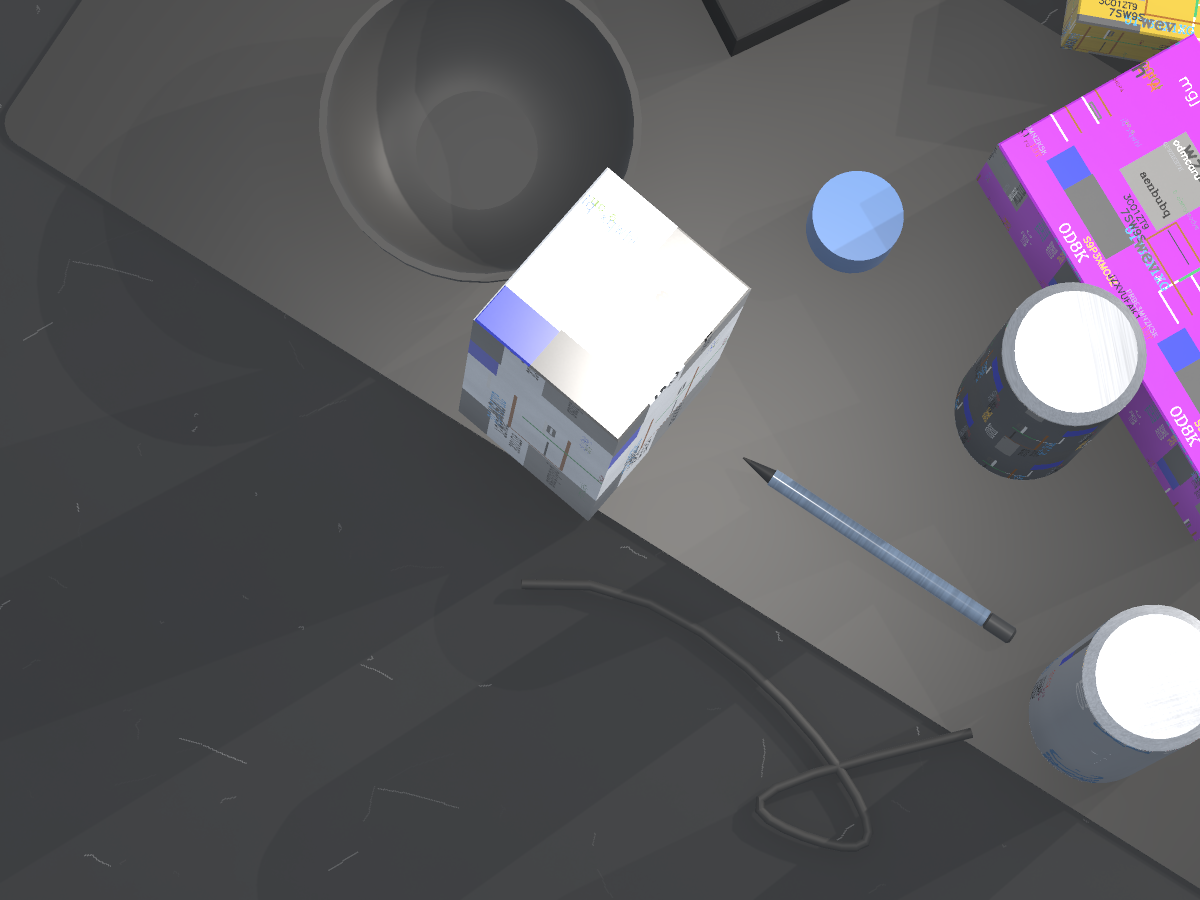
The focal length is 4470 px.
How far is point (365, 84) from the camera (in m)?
1.74
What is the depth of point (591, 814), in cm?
171.6
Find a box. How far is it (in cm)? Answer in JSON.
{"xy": [598, 343], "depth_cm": 155.5}
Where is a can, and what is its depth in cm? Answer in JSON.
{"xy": [1120, 696], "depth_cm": 159.8}
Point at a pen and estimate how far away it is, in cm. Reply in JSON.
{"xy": [885, 552], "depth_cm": 173.0}
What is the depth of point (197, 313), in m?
1.74
